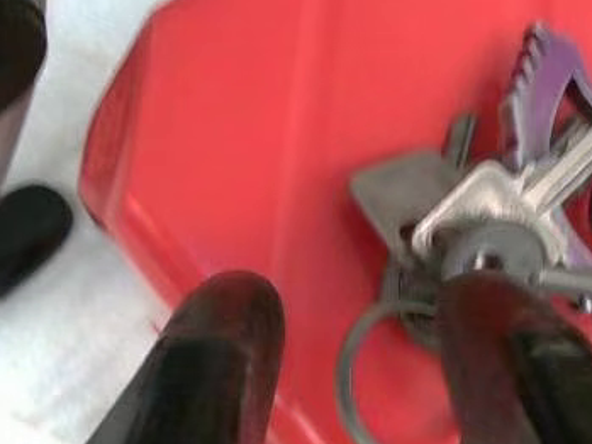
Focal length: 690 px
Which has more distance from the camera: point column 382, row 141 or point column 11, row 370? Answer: point column 11, row 370
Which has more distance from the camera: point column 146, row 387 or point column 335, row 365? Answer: point column 335, row 365
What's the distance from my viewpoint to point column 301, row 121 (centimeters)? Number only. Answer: 14.8
